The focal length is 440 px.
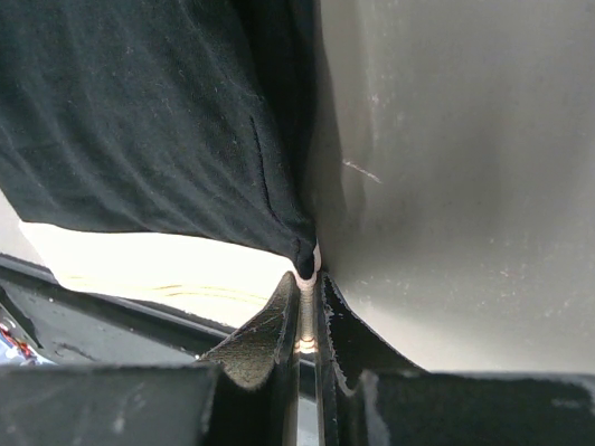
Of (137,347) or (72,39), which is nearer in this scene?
(72,39)

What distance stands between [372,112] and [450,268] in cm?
4.8

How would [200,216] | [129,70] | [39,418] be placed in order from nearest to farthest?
[39,418]
[129,70]
[200,216]

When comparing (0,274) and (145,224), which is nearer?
(145,224)

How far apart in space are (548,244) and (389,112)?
0.047 metres

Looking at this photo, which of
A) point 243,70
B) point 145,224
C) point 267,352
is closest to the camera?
point 267,352

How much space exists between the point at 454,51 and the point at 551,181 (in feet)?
0.111

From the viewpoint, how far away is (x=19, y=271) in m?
0.360

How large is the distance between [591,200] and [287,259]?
8.5cm

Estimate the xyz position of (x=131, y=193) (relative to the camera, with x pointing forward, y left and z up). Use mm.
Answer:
(162, 60, 11)

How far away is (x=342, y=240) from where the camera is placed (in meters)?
0.132

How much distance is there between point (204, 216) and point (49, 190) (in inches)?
3.03

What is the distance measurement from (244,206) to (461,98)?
71 mm

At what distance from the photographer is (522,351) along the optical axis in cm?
12.2

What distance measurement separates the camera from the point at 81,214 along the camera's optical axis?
0.600 ft

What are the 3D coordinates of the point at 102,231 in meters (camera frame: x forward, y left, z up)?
(0.188, 0.082, -0.004)

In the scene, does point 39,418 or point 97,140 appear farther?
point 97,140

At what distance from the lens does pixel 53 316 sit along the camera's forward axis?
357 mm

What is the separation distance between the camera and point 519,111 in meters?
0.083

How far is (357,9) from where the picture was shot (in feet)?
0.287

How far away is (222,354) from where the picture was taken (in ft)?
0.262

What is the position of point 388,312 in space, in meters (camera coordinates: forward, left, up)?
(0.142, -0.030, -0.029)

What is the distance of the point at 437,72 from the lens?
3.42 inches
